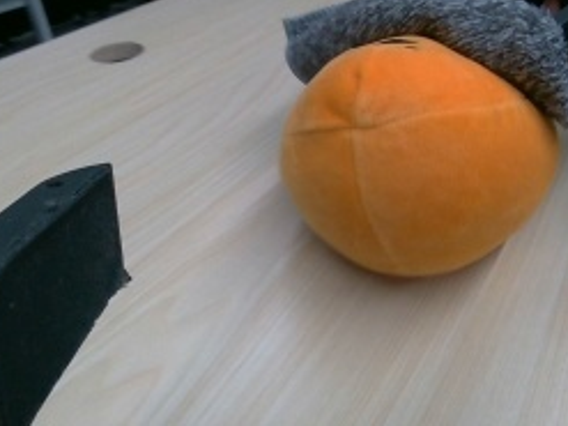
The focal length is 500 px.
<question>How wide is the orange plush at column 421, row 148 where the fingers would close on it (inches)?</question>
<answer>I'd estimate 4.2 inches.</answer>
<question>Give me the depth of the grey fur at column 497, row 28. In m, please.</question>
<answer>It's about 0.209 meters away.</answer>
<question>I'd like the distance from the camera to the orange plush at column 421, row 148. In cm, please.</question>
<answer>Close to 18.7 centimeters.</answer>
